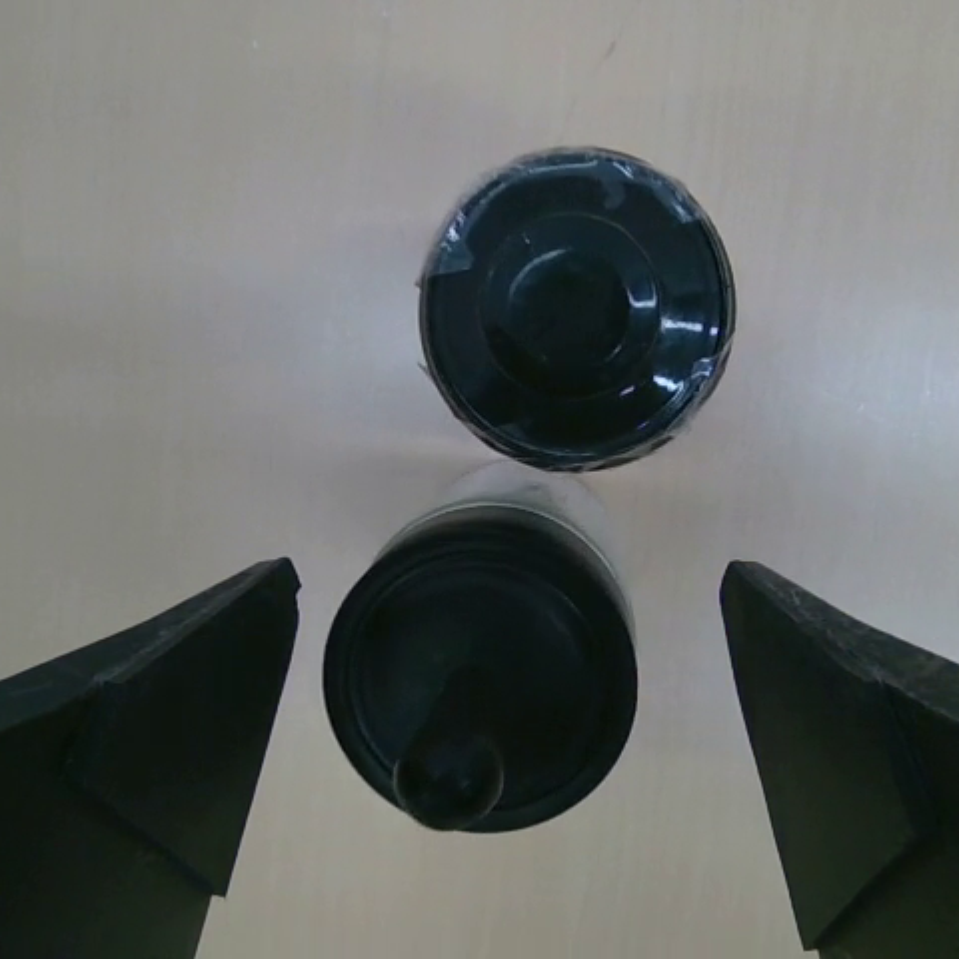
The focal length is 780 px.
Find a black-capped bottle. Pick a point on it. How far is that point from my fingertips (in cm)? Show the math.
Where the fingertips would meet: pixel (508, 576), depth: about 14.9 cm
Black-capped bottle: pixel (484, 678), depth: about 13.9 cm
Forward = object depth - fingertip depth = 13.9 - 14.9 = -1.0 cm
Right of the fingertips: about -0.4 cm
Down from the fingertips: about 1.7 cm
Distance = sqrt(forward^2 + right^2 + down^2) = sqrt((-1.0)^2 + (-0.4)^2 + 1.7^2) = 2.0 cm
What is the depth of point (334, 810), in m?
0.272
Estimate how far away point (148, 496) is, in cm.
26.0
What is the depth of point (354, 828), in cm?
27.2
